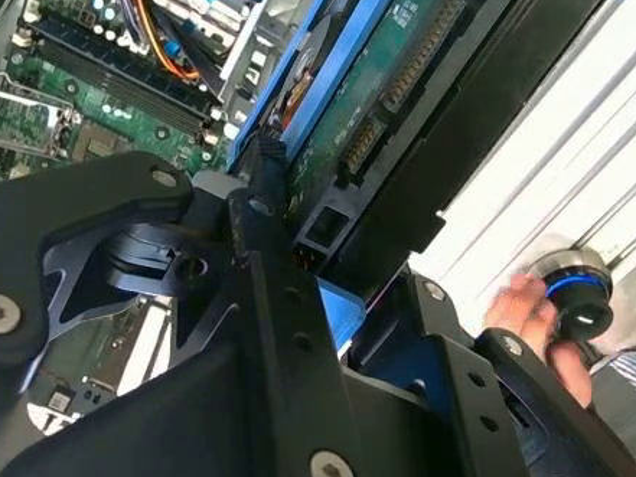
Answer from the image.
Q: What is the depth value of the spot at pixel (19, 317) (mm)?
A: Its depth is about 68 millimeters.
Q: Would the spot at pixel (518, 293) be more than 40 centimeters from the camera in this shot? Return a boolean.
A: True
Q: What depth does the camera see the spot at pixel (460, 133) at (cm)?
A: The camera is 11.0 centimeters from the spot at pixel (460, 133).
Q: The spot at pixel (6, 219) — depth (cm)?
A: Somewhere near 8.0 centimeters.
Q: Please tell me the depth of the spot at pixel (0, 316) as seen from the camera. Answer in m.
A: That's 0.067 meters.
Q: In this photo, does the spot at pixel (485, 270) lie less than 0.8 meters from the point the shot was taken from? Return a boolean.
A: True
